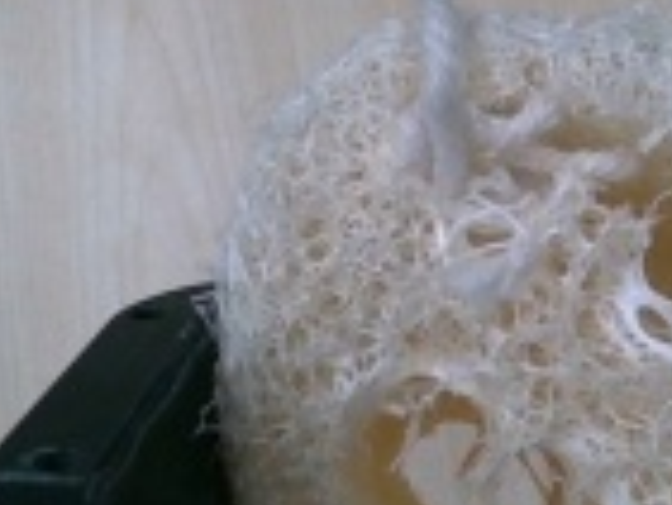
- What's the camera's distance to the loofah slice at column 555, row 397? Answer in a sentence.
- The z-distance from the camera to the loofah slice at column 555, row 397 is 68 millimetres.
- What's the distance from my viewpoint to pixel column 574, row 159? Answer in a sentence.
- The camera is separated from pixel column 574, row 159 by 70 millimetres.
- Next, the distance between pixel column 288, row 188 and the loofah slice at column 555, row 397. Answer in a sentence.
- Taking depth into account, pixel column 288, row 188 and the loofah slice at column 555, row 397 are 23 millimetres apart.
- please estimate depth for pixel column 555, row 183
Answer in a sentence.
- The camera is separated from pixel column 555, row 183 by 69 millimetres.
- Checking: how far is pixel column 45, row 240 from my camera right now? Answer in a sentence.
- The z-distance from the camera to pixel column 45, row 240 is 257 millimetres.
- Would pixel column 417, row 126 be farther from the viewpoint than pixel column 64, row 40? Yes or no?
- no
- Give me the depth of pixel column 316, row 259. Answer in a sentence.
- From the lens, pixel column 316, row 259 is about 71 millimetres away.
- Pixel column 316, row 259 and pixel column 64, row 40: distance? Answer in a sentence.
- Pixel column 316, row 259 and pixel column 64, row 40 are 213 millimetres apart.
